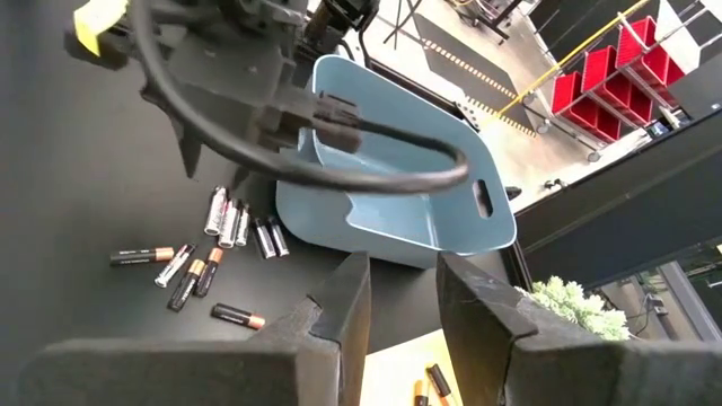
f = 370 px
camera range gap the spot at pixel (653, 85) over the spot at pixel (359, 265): 343.3 centimeters
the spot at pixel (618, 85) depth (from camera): 372.7 centimeters
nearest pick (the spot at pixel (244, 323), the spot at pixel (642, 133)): the spot at pixel (244, 323)
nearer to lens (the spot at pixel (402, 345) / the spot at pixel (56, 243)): the spot at pixel (56, 243)
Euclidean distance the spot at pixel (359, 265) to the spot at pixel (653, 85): 458.8 centimeters
